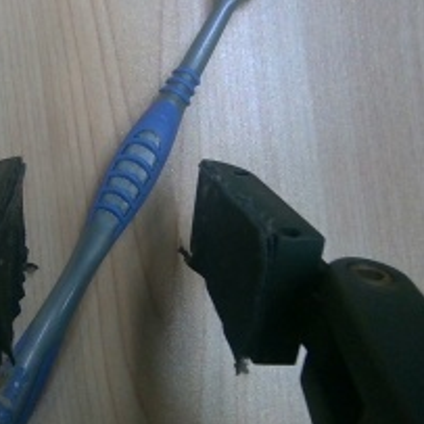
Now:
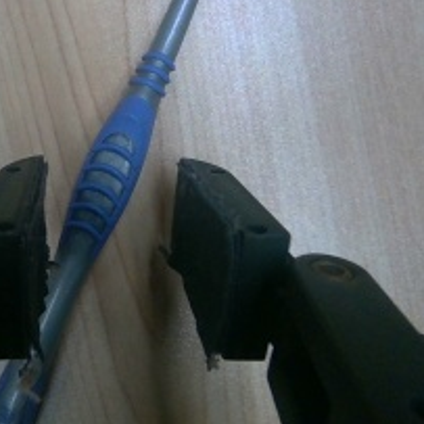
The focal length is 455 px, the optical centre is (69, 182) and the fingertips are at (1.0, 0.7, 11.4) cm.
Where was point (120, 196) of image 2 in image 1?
[145, 184]
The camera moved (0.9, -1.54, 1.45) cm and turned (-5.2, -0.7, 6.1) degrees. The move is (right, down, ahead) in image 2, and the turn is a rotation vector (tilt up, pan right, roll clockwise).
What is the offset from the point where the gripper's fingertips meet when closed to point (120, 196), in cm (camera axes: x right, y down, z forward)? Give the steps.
In image 1: (145, 184)
Lens distortion: small
With the camera's turn undone = (145, 184) rotated by (5.2, 0.7, -6.1) degrees = (149, 134)
Disparity in y = 134 - 196 = -62 px
Pixels from centre = 134 - 182 = -48 px
Depth = (focal length × move down - pixels from centre × move ahead) / disparity = (455 × (-1.54) - (-48) × 1.45) / (-62) = (-700.7 - (-69.6)) / (-62) = -631.1 / (-62) = 10.2 cm
Right of the camera = (x - centre x) × depth / focal length = (120 - 69) × 10.2 / 455 = 1.1 cm
Down from the camera = (y - centre y) × depth / focal length = (196 - 182) × 10.2 / 455 = 0.3 cm
Offset = (right, down, depth) - fingertips = (1.1, 0.3, 10.2) - (1.0, 0.7, 11.4) = (0.1, -0.4, -1.2) cm
Between the fingers? yes
